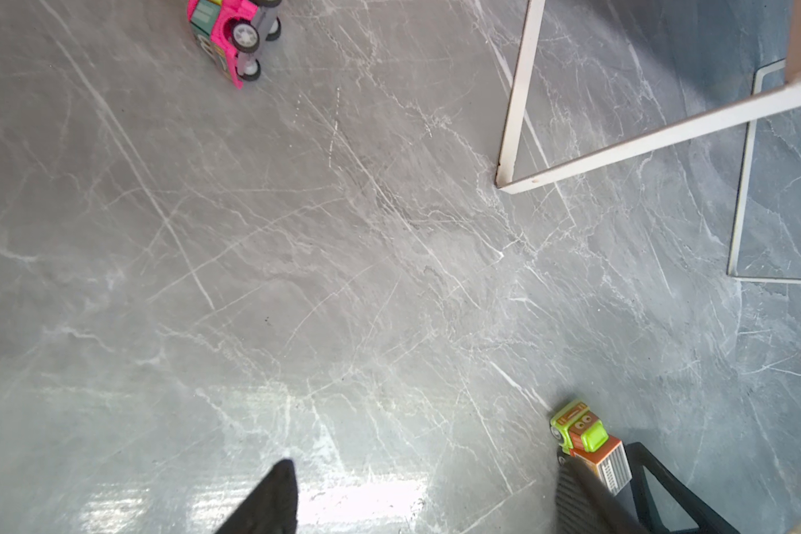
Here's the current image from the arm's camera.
(1) what in-plane offset gets the end effector aligned with the pink car located at (x=228, y=6) in the wrist cam view
(Unit: millimetres)
Solution: left by 83 and up by 104
(2) How far forward along the gripper's axis does the pink car located at (x=228, y=6) sit relative to the gripper's fingertips? (Unit: millimetres)
Solution: 129
